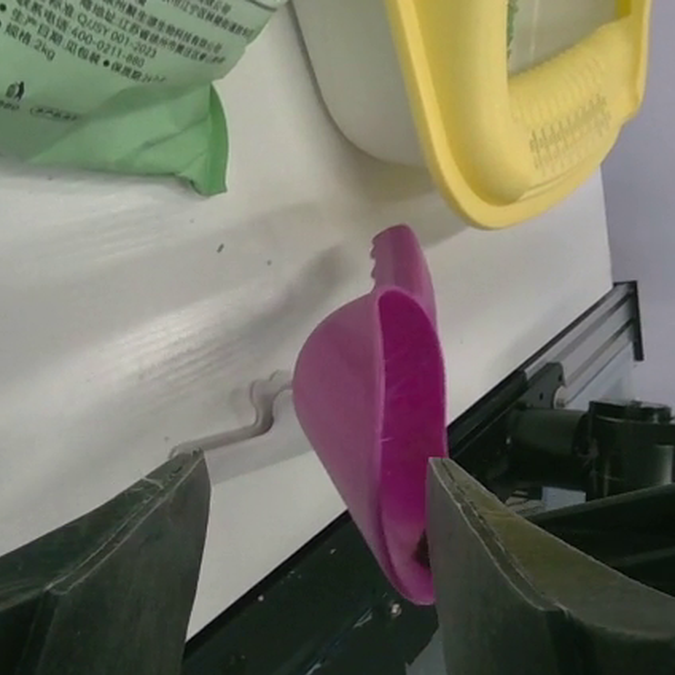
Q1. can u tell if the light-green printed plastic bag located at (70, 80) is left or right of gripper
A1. The answer is left.

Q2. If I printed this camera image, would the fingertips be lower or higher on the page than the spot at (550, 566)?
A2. The fingertips are higher in the camera image.

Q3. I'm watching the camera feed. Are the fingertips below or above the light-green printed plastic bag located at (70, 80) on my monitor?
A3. In the 2D image, the fingertips are below the light-green printed plastic bag located at (70, 80).

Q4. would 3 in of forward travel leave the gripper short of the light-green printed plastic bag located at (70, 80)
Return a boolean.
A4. true

